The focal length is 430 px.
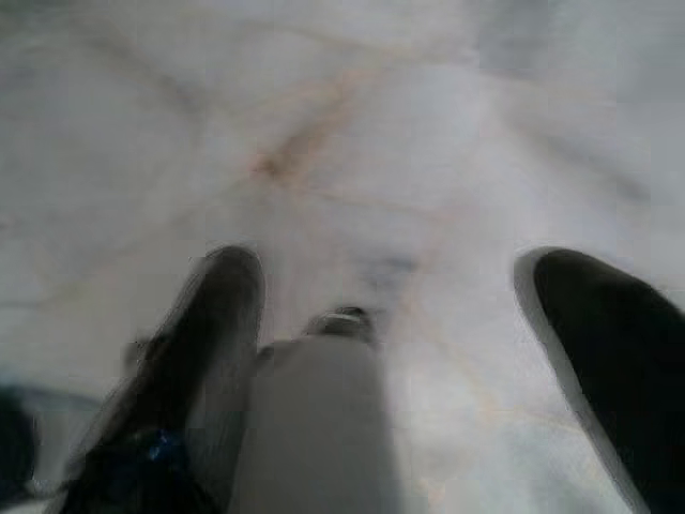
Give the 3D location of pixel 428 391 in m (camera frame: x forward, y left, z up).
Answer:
(0.585, -0.112, -0.186)

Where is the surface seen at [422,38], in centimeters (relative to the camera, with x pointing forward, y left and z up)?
(63.1, -11.2, 31.3)

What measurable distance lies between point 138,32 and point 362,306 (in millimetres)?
725

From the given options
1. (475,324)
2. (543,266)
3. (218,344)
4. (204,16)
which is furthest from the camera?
(204,16)

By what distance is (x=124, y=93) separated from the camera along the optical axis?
856mm

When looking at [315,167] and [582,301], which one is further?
[315,167]

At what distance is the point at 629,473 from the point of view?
67 mm

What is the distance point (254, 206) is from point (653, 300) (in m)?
0.60

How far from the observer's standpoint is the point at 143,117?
829 mm

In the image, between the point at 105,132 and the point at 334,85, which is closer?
the point at 334,85

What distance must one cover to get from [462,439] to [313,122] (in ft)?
1.60

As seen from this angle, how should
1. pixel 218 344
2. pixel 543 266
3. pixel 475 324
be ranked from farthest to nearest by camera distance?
1. pixel 475 324
2. pixel 543 266
3. pixel 218 344

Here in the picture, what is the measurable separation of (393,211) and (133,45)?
65.9 cm

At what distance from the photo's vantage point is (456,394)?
58.1cm

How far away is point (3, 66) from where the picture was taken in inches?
35.28

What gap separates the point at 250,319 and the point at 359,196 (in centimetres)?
54.4

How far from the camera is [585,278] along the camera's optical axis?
0.275 ft

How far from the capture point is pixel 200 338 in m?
0.07

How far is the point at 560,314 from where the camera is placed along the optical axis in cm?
8.5

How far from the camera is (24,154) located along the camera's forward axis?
2.900 ft

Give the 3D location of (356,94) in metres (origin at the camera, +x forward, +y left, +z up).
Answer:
(0.633, -0.017, 0.231)

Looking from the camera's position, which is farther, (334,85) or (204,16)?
(204,16)

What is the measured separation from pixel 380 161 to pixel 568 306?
55.3 centimetres
